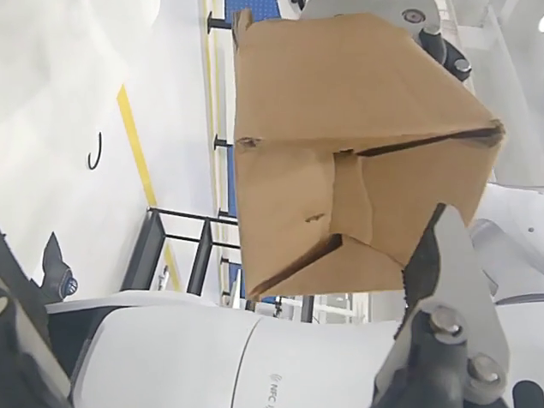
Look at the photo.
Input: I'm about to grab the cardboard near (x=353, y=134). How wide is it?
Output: Around 8.1 centimeters
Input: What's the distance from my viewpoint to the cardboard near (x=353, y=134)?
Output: Around 12.4 centimeters
